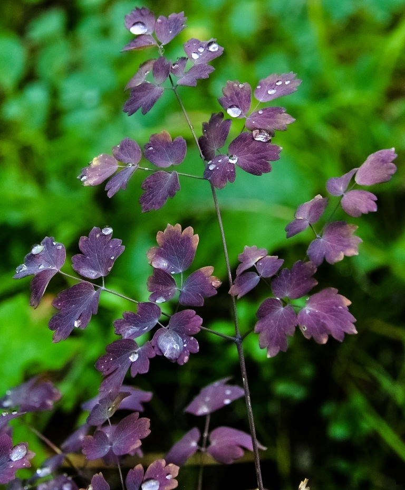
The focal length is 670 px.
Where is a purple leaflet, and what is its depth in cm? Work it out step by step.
Position in the image: (41, 266)
Opposite edges: (29, 303), (52, 236)
Size in pixels = √((52 - 29)² + (303 - 236)²) = 71 px
True size ≈ 2.1 cm
Distance from the camera = focal length × true size / size in pixels = 670 × 2.1 / 71 = 19.8 cm
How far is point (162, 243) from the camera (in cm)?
19.4
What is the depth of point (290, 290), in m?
0.192
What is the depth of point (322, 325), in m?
0.190
